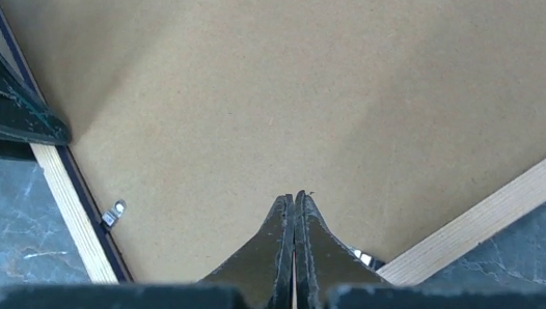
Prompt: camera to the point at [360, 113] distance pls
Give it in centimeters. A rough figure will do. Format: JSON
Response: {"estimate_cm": 23}

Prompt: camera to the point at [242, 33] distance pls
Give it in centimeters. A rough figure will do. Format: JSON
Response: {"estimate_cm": 26}

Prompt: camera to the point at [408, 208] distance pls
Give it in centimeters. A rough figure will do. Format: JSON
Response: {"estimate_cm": 22}

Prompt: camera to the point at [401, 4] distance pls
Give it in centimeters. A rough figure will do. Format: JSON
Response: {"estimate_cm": 23}

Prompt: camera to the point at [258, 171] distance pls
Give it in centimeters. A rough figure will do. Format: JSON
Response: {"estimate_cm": 25}

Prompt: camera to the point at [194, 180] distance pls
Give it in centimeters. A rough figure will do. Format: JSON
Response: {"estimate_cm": 26}

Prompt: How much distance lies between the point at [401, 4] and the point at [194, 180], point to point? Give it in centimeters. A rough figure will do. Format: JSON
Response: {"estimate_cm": 15}

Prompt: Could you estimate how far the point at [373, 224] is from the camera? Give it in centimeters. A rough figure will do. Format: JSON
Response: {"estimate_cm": 22}

